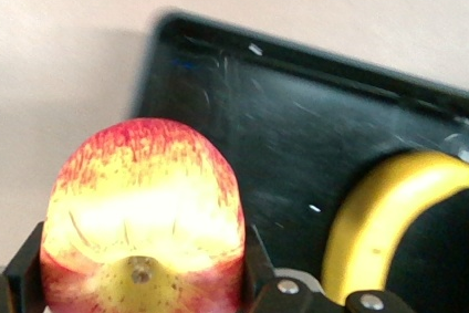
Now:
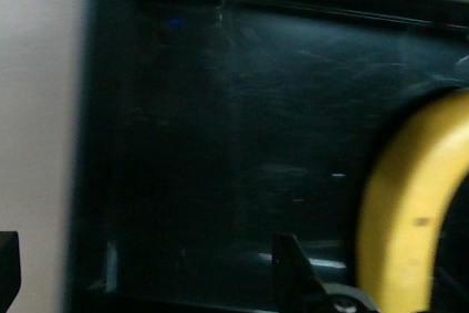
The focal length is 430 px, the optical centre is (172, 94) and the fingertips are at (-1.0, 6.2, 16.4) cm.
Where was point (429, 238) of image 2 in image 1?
[381, 267]
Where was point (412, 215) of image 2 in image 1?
[367, 245]
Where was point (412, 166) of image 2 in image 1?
[371, 206]
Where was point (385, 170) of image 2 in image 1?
[350, 208]
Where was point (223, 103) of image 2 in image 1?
[228, 136]
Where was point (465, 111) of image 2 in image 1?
[417, 167]
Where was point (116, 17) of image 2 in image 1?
[160, 59]
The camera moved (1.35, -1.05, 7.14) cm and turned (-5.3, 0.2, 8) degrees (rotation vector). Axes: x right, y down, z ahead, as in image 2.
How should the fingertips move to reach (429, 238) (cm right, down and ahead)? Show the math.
Same point in image 1: (381, 267)
Lens distortion: small
With the camera's turn undone = (381, 267) rotated by (5.3, -0.2, -8) degrees = (392, 193)
Shift in y = 193 - 238 = -45 px
Pixels from centre = 193 - 94 = 99 px
Depth = (focal length · move down - pixels from centre · move ahead) / shift = (430 · (-1.05) - 99 · 7.14) / (-45) = (-451.5 - 706.86) / (-45) = -1158.36 / (-45) = 25.7 cm
Right of the camera ≈ 15.5 cm
Down from the camera ≈ 8.7 cm
From the fingertips = (right, down, depth) - fingertips = (15.5, 8.7, 25.7) - (-1.0, 6.2, 16.4) = (16.5, 2.5, 9.3) cm
Would closing now pinch that exact spot? no
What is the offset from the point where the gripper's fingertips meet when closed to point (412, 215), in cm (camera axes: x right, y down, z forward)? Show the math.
Same point in image 1: (367, 245)
Lens distortion: small
With the camera's turn undone = (367, 245) rotated by (5.3, -0.2, -8) degrees = (376, 174)
Shift in y = 174 - 215 = -41 px
Pixels from centre = 174 - 94 = 80 px
Depth = (focal length · move down - pixels from centre · move ahead) / shift = (430 · (-1.05) - 80 · 7.14) / (-41) = (-451.5 - 571.2) / (-41) = -1022.7 / (-41) = 24.9 cm
Right of the camera = (x - centre x) · depth / focal length = (412 - 172) · 24.9 / 430 = 13.9 cm
Down from the camera = (y - centre y) · depth / focal length = (215 - 94) · 24.9 / 430 = 7.0 cm
From the fingertips = (right, down, depth) - fingertips = (13.9, 7.0, 24.9) - (-1.0, 6.2, 16.4) = (14.9, 0.8, 8.5) cm
Would closing now pinch that exact spot? no
